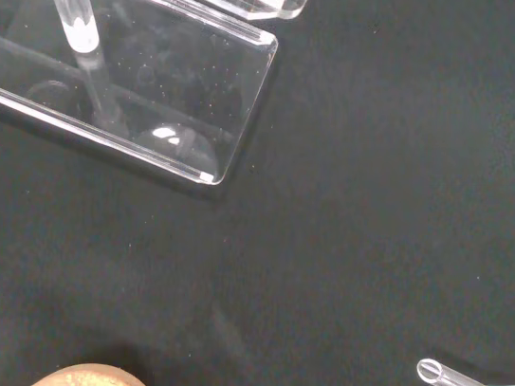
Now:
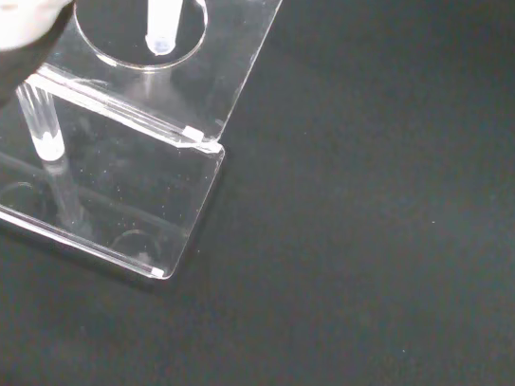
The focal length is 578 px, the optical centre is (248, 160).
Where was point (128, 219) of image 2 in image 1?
[172, 119]
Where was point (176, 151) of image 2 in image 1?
[224, 42]
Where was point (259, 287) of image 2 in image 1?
[317, 196]
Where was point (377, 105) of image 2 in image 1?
out of view
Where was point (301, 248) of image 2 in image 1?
[364, 153]
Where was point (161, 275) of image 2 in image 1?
[211, 180]
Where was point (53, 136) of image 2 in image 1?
[86, 22]
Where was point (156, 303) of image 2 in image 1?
[205, 210]
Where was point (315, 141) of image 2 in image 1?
[382, 32]
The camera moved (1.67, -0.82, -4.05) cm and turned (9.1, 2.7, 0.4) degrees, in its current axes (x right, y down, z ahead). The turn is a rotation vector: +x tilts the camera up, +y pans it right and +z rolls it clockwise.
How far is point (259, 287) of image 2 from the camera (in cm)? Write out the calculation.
In image 1: (317, 196)
Lens distortion: small
Without the rotation = (317, 196) rotated by (-9.1, -2.7, -0.4) degrees = (291, 289)
Shift in x = 291 − 259 = 32 px
Pixels from centre = 291 − 248 = 43 px
Depth = (focal length × move right − pixels from centre × move ahead) ÷ shift = (578 × 1.67 − 43 × (-4.05)) ÷ 32 = (965.26 − (-174.15)) ÷ 32 = 1139.41 ÷ 32 = 35.6 cm
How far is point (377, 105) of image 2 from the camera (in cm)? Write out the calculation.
In image 1: out of view, so can't triangulate
Depth by eye ≈ 42.1 cm
